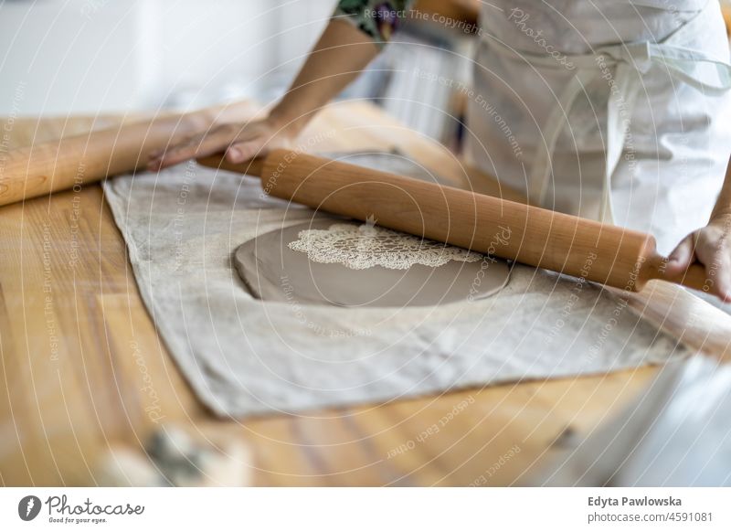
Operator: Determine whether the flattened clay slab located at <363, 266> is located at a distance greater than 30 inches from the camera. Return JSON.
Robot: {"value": true}
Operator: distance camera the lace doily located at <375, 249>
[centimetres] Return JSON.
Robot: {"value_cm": 114.0}
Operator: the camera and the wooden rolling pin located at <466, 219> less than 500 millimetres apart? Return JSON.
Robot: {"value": false}
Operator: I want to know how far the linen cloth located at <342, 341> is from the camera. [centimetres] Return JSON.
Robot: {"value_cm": 94.3}
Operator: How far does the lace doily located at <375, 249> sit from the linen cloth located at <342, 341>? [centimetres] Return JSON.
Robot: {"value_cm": 21.7}
